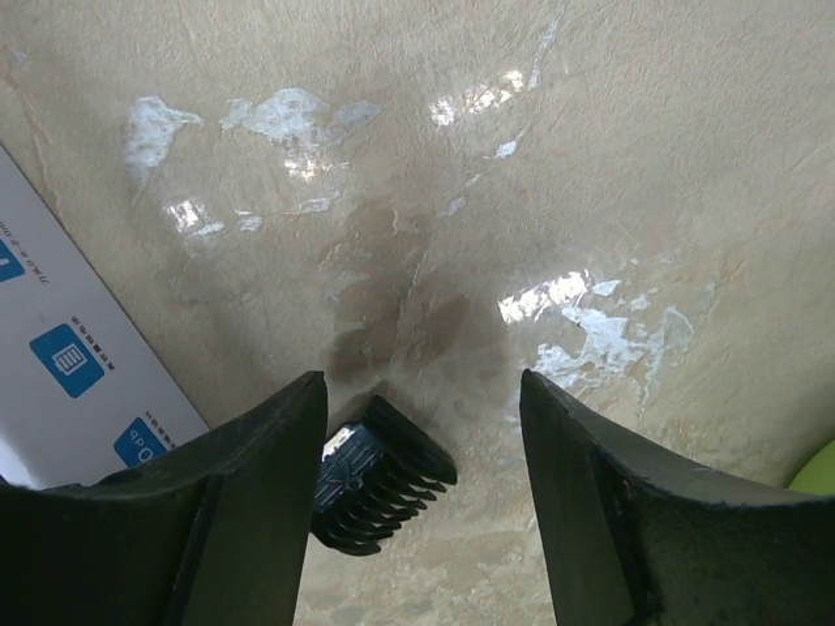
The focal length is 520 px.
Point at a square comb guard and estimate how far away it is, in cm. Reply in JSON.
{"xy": [379, 496], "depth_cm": 16.4}
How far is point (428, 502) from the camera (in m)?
0.18
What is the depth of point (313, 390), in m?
0.13
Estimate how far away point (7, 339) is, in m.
0.10
